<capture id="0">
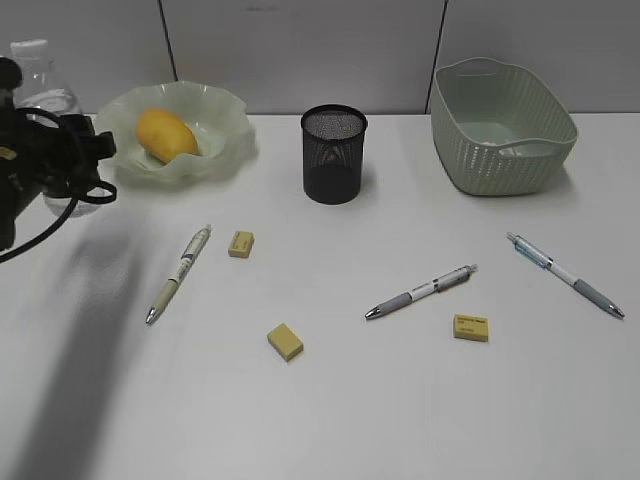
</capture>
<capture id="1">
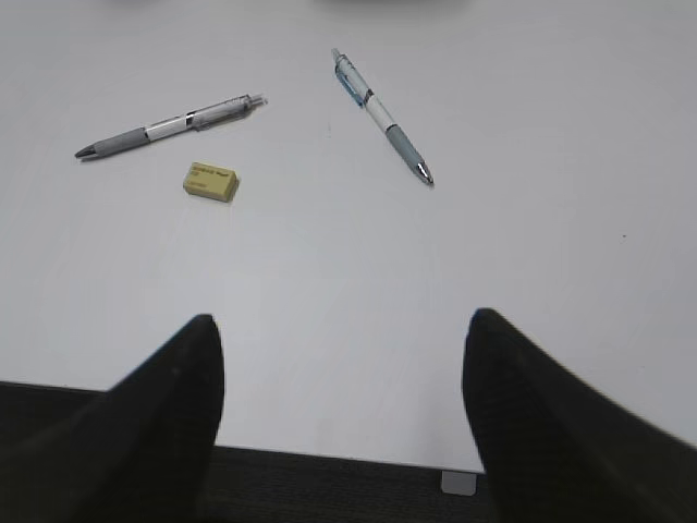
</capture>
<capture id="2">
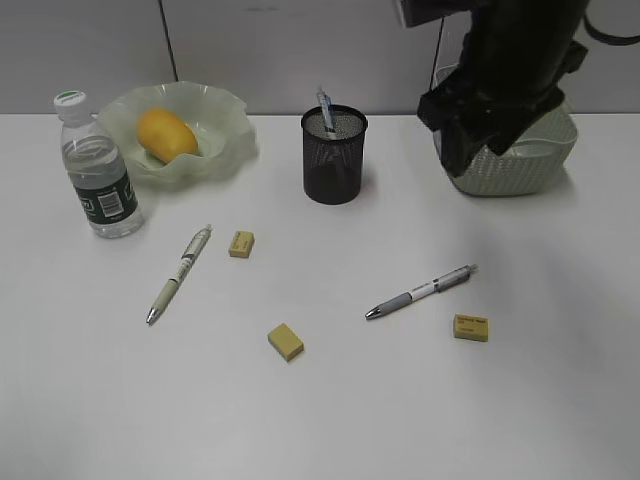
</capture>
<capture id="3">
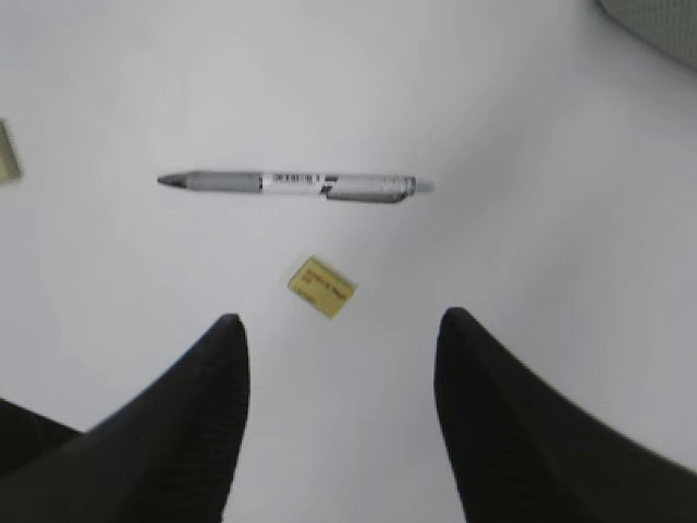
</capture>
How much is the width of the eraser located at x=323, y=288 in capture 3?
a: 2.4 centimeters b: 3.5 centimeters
a
